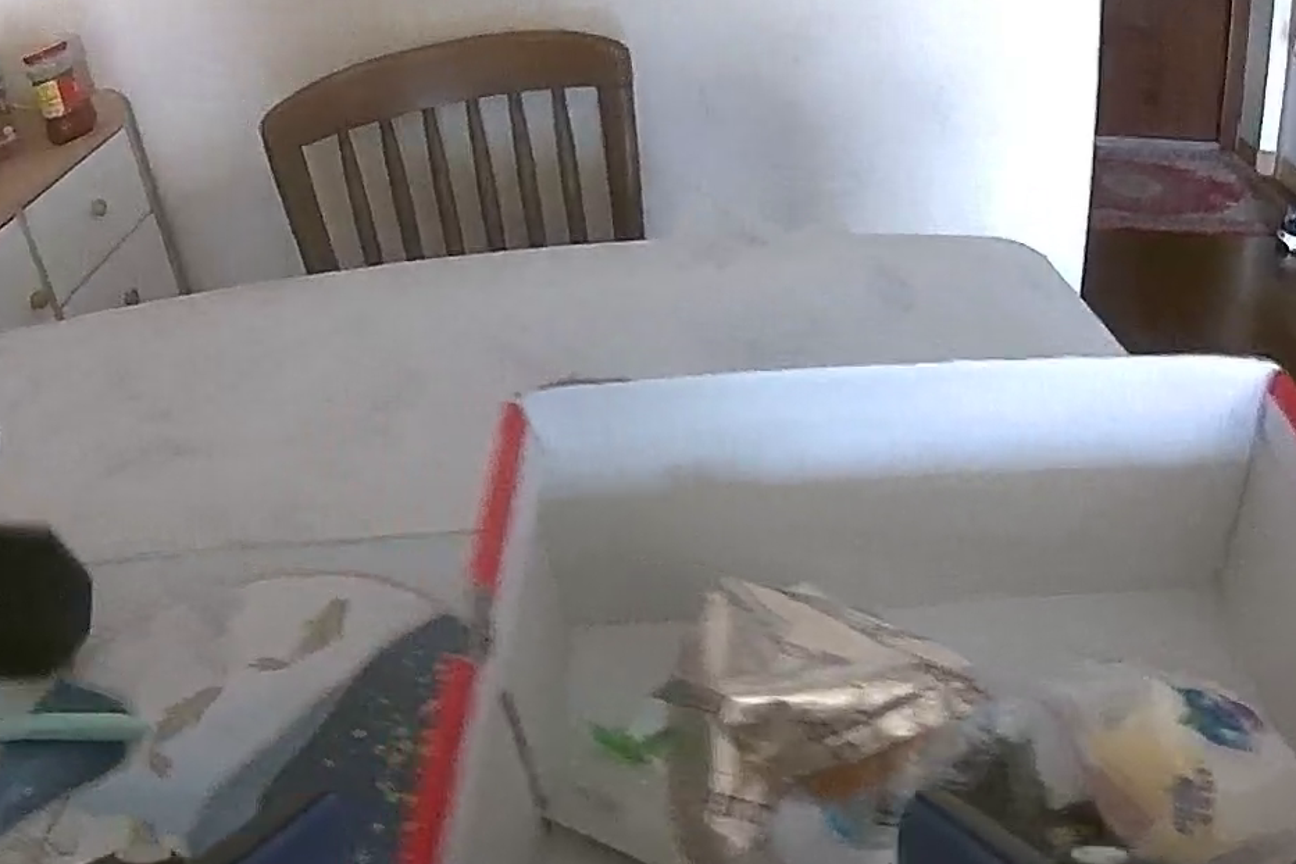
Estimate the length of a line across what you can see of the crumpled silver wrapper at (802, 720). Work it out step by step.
True size ≈ 7.1 cm
Edge pixels: (722, 583), (848, 797)
Size in the image = √((848 − 722)² + (797 − 583)²) = 248 px
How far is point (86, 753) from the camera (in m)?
0.395
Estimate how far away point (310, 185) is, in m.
1.171
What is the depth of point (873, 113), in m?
1.214
